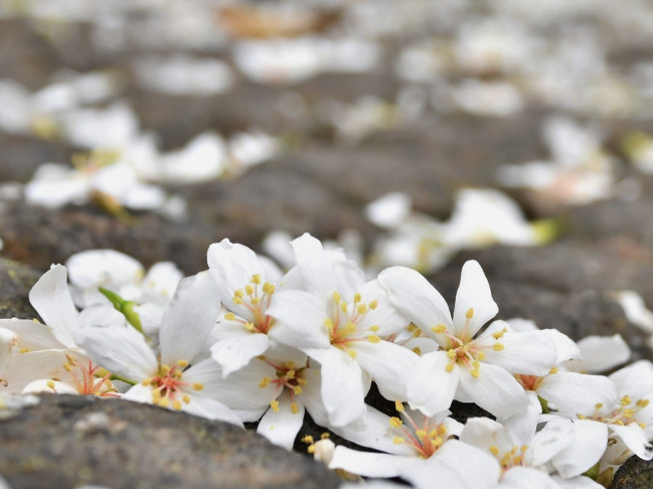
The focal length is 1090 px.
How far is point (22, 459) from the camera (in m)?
0.206
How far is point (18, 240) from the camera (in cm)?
33.3
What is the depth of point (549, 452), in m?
0.234
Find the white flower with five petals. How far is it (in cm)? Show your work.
Location: (341, 329)
Edge pixels: (296, 239), (392, 398)
Apparent span = sqrt((392 - 296)^2 + (398 - 239)^2) = 186 px
Real span ≈ 4.1 cm
Depth = focal length * real span / apparent span = 1090 * 4.1 / 186 = 24.0 cm
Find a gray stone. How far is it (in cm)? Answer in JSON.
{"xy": [160, 465], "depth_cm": 21.2}
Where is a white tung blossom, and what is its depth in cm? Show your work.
Location: (466, 344)
Edge pixels: (384, 270), (525, 400)
Apparent span = sqrt((525 - 384)^2 + (400 - 270)^2) = 192 px
Real span ≈ 4.3 cm
Depth = focal length * real span / apparent span = 1090 * 4.3 / 192 = 24.4 cm
